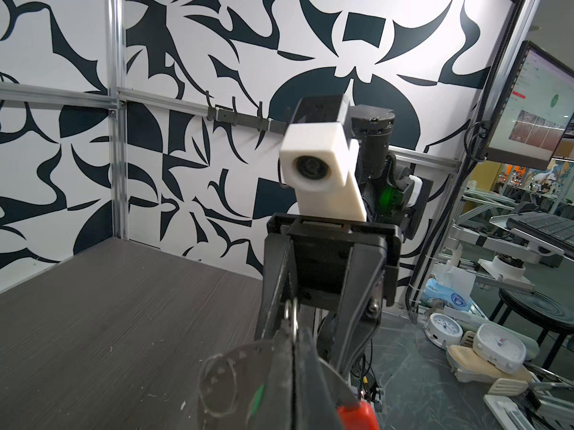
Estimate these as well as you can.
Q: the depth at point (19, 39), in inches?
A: 20.0 in
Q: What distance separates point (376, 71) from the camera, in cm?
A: 61.3 cm
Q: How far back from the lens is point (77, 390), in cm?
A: 42.2 cm
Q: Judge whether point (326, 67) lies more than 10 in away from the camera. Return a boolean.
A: true
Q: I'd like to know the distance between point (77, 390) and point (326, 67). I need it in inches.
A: 32.2 in
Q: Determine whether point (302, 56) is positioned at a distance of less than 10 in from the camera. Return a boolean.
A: false
